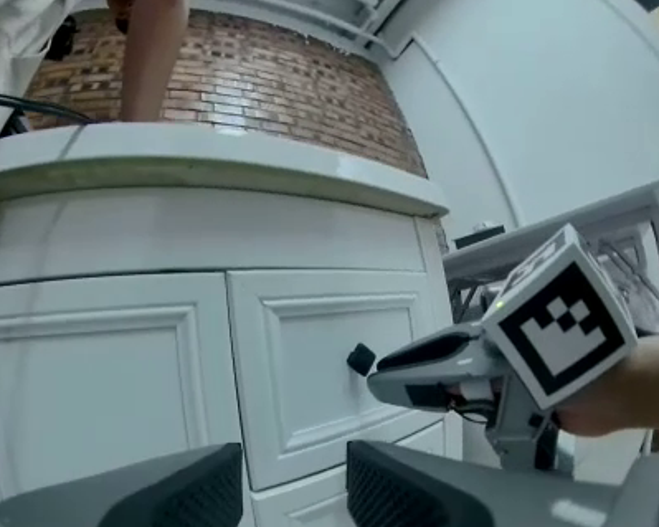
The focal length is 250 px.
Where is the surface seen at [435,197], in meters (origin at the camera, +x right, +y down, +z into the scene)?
(0.165, -0.105, 0.391)

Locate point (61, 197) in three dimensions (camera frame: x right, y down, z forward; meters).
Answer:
(-0.248, -0.079, 0.159)

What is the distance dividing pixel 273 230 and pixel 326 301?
0.095 metres

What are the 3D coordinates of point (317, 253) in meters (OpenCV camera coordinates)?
(-0.013, -0.011, 0.285)

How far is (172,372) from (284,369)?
10.6 cm

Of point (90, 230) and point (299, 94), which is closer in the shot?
point (90, 230)

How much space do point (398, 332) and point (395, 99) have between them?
5.418 ft

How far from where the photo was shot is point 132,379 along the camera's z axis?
0.498 feet

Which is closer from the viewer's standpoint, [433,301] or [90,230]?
[90,230]

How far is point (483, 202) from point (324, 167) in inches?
43.87

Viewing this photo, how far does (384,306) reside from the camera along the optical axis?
0.310 meters

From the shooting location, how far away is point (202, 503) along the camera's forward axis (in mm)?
48

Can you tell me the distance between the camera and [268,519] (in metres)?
0.162

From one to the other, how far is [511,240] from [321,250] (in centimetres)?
47.7

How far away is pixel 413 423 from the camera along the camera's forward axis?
0.286 meters

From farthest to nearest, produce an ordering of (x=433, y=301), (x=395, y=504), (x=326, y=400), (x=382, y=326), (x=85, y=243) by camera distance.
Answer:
(x=433, y=301) → (x=382, y=326) → (x=326, y=400) → (x=85, y=243) → (x=395, y=504)

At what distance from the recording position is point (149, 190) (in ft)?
0.682

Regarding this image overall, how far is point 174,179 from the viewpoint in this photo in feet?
0.707

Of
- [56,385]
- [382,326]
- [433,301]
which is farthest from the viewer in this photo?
[433,301]

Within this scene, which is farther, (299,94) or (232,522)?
(299,94)

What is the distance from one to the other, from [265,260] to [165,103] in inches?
36.59

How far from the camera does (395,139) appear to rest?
4.289 ft

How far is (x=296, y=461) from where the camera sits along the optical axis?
0.651 ft
